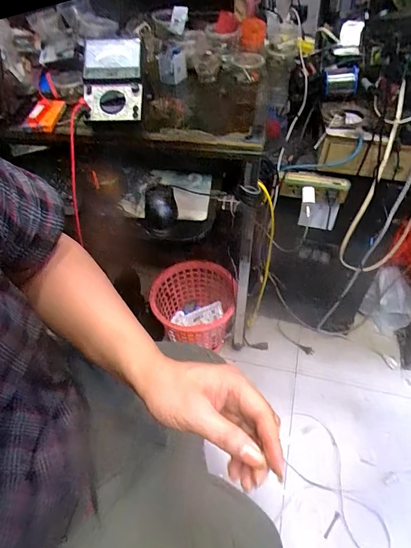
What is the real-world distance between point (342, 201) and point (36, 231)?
27.32 inches

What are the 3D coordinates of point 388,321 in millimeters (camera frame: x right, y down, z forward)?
(631, 164, 1291)

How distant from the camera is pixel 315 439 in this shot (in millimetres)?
1103

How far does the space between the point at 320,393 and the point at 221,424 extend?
0.974 m

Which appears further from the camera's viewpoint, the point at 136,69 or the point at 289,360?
the point at 289,360

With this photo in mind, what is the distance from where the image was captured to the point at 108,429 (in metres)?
0.538

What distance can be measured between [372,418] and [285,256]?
55.6 centimetres

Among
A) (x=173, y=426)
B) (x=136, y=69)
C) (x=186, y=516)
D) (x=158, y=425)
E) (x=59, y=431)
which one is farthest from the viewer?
(x=136, y=69)

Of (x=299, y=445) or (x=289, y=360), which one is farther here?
(x=289, y=360)

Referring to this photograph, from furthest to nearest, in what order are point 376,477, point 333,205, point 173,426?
point 376,477
point 333,205
point 173,426

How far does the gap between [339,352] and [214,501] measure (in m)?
0.852

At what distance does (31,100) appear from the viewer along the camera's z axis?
0.819 m

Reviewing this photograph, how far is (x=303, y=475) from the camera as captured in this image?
40.90 inches

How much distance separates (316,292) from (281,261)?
15.9 centimetres

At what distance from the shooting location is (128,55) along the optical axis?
2.331 ft

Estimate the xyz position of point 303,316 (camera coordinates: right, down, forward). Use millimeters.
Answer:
(335, 146, 1276)

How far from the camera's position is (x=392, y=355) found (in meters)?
1.250

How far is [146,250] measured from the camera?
1.291 metres

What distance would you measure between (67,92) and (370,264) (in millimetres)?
834

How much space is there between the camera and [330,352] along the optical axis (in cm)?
127.1

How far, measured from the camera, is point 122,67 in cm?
71.3

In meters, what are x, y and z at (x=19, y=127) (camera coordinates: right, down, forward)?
(-0.367, -0.289, 0.741)

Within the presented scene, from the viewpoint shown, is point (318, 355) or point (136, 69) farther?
point (318, 355)
